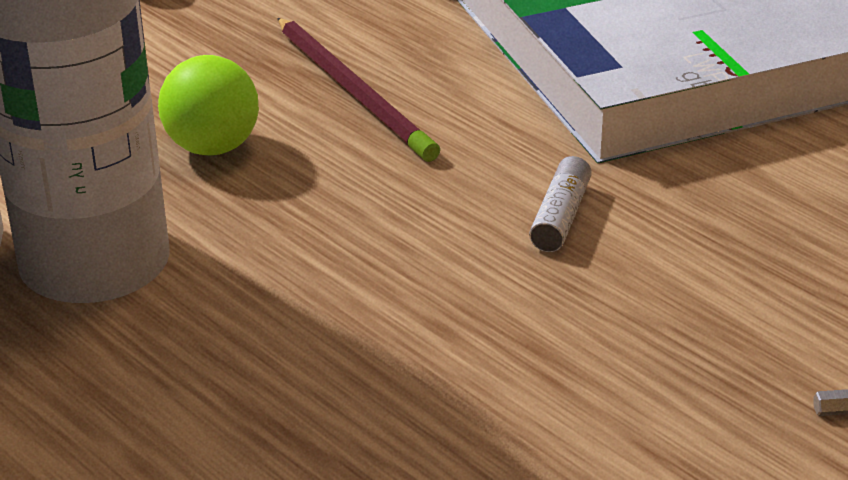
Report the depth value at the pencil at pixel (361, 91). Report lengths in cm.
77.1

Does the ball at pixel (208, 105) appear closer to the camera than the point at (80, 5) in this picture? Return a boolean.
false

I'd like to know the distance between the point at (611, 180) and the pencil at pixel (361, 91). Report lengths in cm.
12.3

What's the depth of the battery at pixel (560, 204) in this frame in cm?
68.8

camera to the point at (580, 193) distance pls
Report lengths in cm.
70.1

